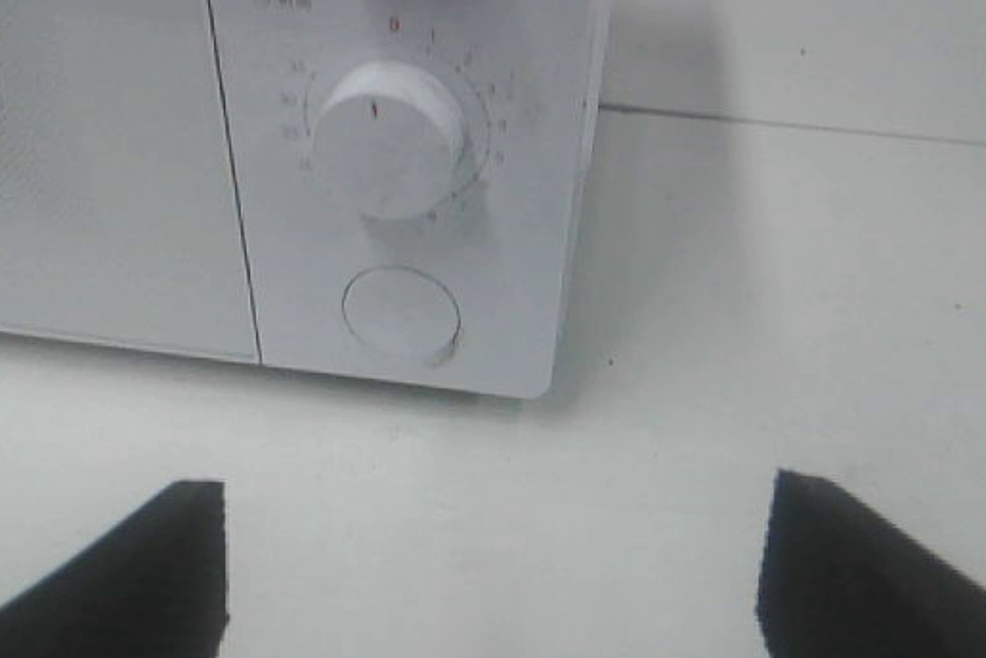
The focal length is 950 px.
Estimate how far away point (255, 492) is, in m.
0.286
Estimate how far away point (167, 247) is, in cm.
28.6
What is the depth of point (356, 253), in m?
0.274
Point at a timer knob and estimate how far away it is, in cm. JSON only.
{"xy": [390, 142], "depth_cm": 23.2}
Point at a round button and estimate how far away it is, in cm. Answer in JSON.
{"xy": [400, 310], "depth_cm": 28.4}
